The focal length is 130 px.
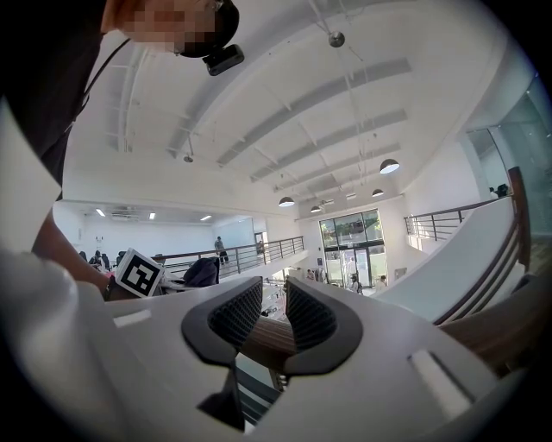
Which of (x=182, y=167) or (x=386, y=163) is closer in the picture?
(x=386, y=163)

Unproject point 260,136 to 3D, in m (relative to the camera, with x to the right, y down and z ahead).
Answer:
(-0.313, -1.869, 2.771)

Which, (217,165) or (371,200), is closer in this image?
(217,165)

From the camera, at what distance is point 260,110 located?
2.226 metres

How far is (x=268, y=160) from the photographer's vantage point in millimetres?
3986

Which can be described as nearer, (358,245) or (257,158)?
(257,158)

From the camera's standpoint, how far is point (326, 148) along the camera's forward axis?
10.578ft

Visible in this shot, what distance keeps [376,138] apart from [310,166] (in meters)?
2.331

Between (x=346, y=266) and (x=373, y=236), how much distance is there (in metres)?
2.157

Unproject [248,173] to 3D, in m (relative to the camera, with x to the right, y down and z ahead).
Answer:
(-0.919, -1.534, 4.528)

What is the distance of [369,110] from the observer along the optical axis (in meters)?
2.084

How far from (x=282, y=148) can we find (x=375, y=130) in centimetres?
265.9

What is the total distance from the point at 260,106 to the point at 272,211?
4.132 meters

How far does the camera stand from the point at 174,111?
5.325ft

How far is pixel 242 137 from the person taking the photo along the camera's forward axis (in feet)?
9.535

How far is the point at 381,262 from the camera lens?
5.295 meters

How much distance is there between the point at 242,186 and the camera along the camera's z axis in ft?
15.134

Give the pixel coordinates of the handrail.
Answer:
(263,337)
